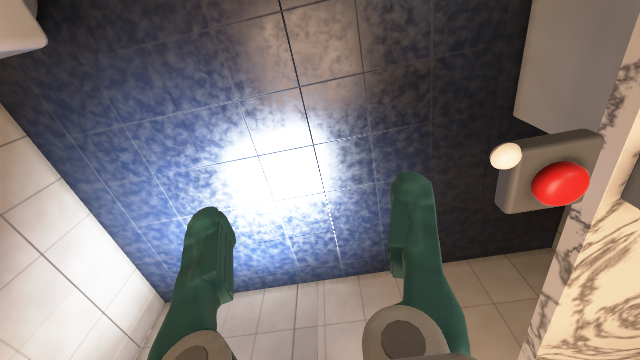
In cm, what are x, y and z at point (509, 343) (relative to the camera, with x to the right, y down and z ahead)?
(97.3, 83.9, 136.3)

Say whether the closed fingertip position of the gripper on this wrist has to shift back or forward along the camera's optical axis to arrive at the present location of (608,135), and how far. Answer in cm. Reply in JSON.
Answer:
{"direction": "forward", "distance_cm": 31.1}

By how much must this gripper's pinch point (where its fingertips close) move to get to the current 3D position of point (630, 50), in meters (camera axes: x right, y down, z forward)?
(0.450, -0.199, 0.258)

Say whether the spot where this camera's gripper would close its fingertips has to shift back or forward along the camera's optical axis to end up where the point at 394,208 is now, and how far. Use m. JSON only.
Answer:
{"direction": "back", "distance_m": 0.025}

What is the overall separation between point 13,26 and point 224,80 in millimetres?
632

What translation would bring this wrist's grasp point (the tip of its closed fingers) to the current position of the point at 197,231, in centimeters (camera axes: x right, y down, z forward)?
(-4.5, 0.8, -1.4)

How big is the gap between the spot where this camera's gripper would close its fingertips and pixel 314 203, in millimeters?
1456

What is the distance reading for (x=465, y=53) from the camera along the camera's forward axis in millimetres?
1162

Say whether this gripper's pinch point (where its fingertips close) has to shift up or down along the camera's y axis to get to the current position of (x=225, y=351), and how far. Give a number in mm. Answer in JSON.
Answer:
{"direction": "down", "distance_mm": 28}

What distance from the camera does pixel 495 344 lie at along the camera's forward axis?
1.372 m

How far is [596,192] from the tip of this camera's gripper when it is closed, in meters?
0.608

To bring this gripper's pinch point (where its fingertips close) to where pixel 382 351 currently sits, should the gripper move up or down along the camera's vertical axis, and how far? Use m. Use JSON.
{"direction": "down", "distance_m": 0.024}

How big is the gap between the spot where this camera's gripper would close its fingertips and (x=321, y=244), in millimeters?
1674

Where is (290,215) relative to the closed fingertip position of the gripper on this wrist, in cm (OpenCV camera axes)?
(-17.5, 20.3, 149.6)

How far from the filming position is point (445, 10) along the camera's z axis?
3.540 feet

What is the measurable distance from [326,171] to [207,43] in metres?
0.813

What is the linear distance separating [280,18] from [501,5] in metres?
0.896

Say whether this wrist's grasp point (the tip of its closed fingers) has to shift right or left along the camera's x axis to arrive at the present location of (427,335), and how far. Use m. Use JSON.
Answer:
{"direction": "right", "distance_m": 0.028}

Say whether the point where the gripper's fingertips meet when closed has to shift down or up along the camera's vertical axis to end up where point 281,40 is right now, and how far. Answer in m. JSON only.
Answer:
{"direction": "up", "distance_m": 0.607}

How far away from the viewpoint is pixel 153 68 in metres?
1.183
